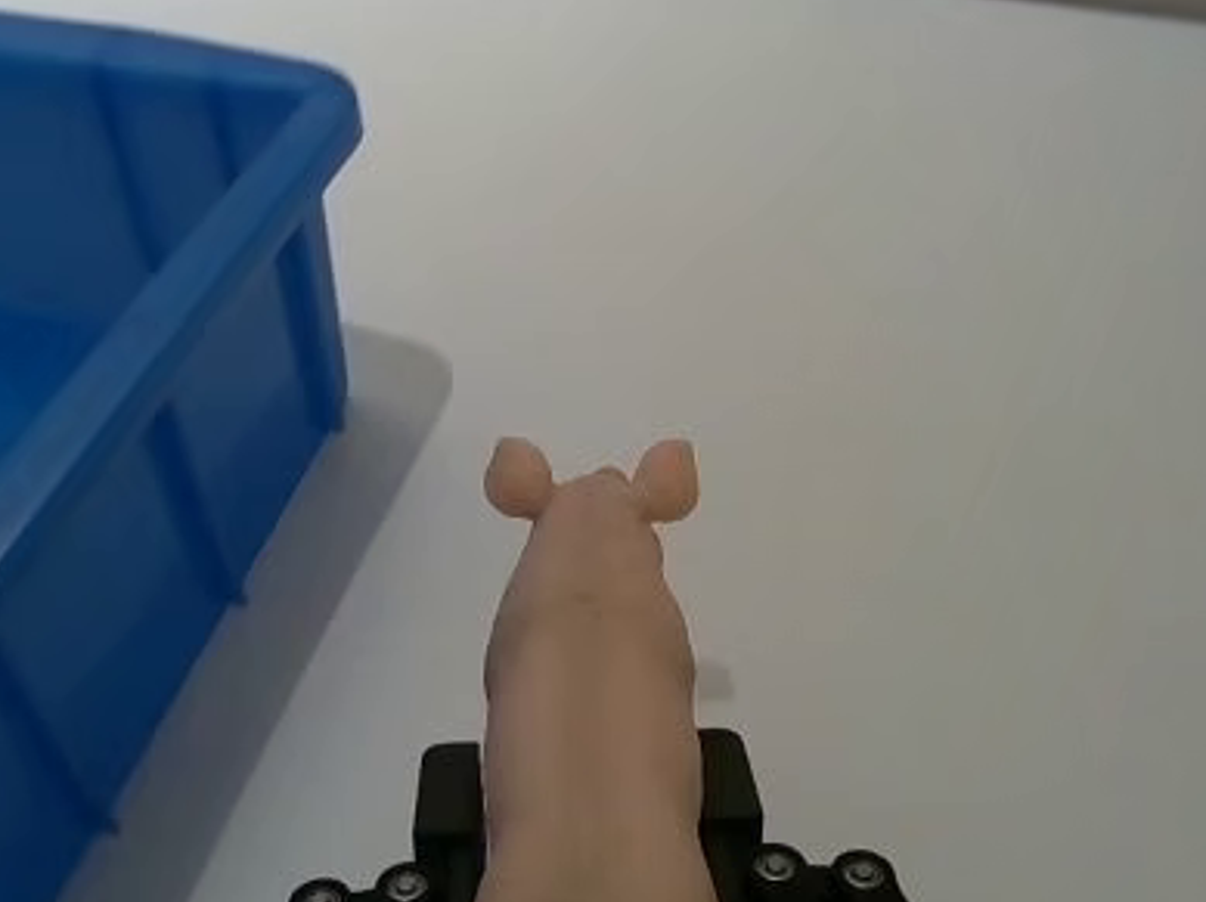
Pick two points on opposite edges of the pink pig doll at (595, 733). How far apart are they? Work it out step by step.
Real size ≈ 2.7 cm
Edge pixels: (484, 738), (694, 729)
Size in pixels = √((694 − 484)² + (738 − 729)²) = 210 px
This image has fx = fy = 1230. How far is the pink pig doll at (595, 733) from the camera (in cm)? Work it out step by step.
Depth = focal length × real size / size in pixels = 1230 × 2.7 / 210 = 15.8 cm
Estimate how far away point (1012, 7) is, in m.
0.376
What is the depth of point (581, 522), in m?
0.170
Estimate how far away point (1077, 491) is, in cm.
24.2
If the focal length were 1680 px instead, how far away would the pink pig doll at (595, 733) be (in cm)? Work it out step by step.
Depth = focal length × real size / size in pixels = 1680 × 2.7 / 210 = 21.6 cm
